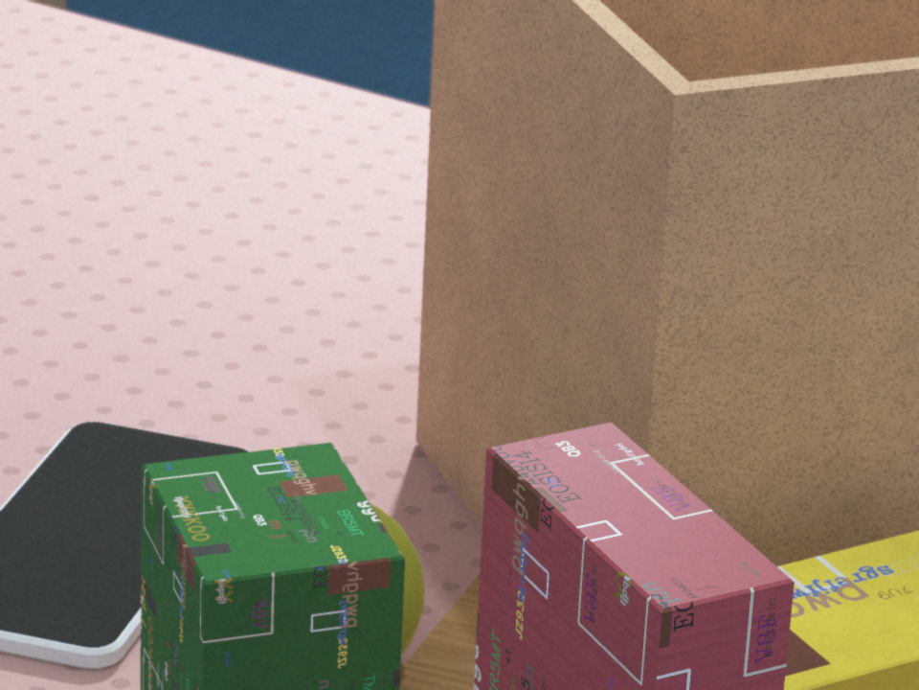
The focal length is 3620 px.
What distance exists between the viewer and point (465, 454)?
1.30 m

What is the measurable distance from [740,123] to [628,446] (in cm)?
19.0

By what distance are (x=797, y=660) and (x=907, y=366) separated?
12.9 cm

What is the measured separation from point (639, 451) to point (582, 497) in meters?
0.03

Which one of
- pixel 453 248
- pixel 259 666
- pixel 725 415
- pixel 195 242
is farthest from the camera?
pixel 195 242

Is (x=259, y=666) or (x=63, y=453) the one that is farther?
(x=63, y=453)

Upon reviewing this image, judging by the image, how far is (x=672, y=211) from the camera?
3.608 feet

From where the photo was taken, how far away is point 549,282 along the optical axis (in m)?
1.20

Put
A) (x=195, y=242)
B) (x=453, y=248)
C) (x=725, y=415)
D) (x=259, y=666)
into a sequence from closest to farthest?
(x=259, y=666) < (x=725, y=415) < (x=453, y=248) < (x=195, y=242)

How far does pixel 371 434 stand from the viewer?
4.434 ft

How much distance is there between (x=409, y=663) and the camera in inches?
47.44

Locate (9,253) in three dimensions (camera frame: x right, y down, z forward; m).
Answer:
(-0.184, -0.037, 1.479)

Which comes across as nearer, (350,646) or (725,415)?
(350,646)

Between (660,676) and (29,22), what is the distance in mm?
904

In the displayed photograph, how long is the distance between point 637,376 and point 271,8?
2.67 meters

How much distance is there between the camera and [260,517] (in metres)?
1.04

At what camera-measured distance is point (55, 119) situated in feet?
5.26

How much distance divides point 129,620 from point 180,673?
6.48 inches

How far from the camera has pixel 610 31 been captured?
1126 mm

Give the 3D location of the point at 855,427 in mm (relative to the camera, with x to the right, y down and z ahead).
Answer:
(127, 27, 1161)

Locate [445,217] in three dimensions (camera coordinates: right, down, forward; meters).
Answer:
(-0.005, -0.045, 1.285)

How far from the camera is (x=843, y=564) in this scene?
3.690 feet

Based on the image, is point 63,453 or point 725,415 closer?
point 725,415
